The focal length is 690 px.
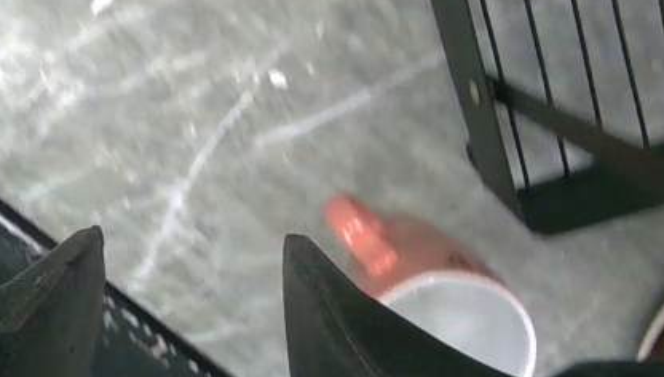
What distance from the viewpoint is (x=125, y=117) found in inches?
12.45

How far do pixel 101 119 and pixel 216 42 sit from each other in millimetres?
66

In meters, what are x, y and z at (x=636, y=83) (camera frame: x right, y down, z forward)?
(0.137, -0.049, 0.342)

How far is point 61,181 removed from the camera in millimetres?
323

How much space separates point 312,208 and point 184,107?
0.261 feet

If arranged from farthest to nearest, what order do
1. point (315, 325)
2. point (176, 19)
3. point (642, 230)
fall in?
1. point (642, 230)
2. point (176, 19)
3. point (315, 325)

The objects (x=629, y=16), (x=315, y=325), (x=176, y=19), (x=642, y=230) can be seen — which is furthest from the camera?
(x=642, y=230)

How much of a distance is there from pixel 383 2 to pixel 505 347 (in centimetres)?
15.4

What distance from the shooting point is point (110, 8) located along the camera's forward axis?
299 mm

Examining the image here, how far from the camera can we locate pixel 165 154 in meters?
0.325

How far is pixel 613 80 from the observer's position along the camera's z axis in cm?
34.1

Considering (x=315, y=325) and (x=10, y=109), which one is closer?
(x=315, y=325)

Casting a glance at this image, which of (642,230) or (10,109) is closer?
(10,109)

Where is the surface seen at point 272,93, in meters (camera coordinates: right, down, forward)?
(-0.029, -0.044, 0.322)

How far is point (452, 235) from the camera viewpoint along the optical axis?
0.357 metres

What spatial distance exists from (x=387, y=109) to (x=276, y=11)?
69 millimetres

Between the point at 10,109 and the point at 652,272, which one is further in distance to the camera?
the point at 652,272

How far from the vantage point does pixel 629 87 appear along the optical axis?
0.343m

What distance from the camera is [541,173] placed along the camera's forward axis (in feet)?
1.154

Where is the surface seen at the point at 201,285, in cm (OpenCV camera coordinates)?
(-6.7, 4.9, 35.0)

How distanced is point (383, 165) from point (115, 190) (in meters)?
0.130

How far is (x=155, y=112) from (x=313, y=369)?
24.5 cm

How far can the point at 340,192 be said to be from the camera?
0.342 m
